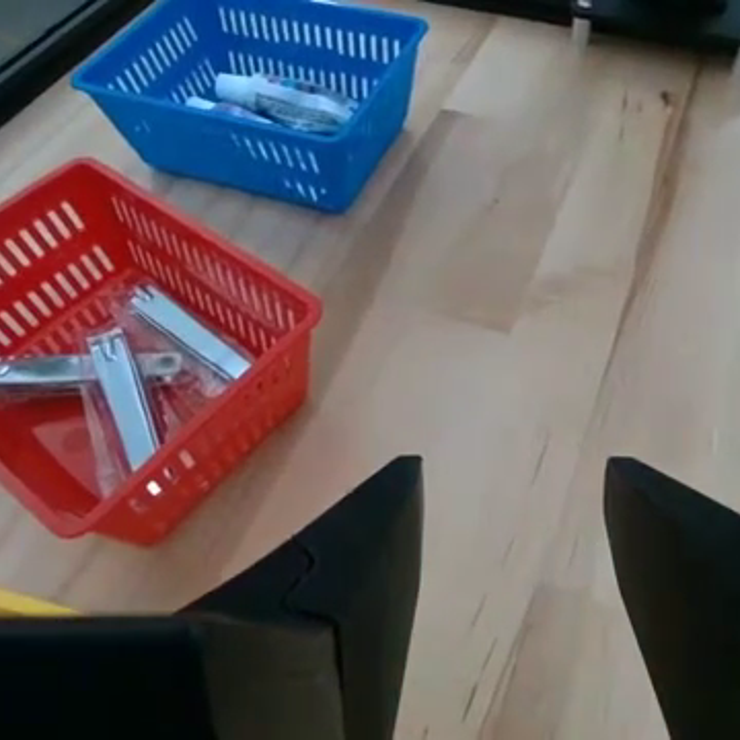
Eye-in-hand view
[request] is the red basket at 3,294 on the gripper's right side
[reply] No
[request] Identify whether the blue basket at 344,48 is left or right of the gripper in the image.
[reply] left
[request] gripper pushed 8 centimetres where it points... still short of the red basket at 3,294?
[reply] Yes
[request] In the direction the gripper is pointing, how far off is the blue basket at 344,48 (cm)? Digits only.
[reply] 32.7
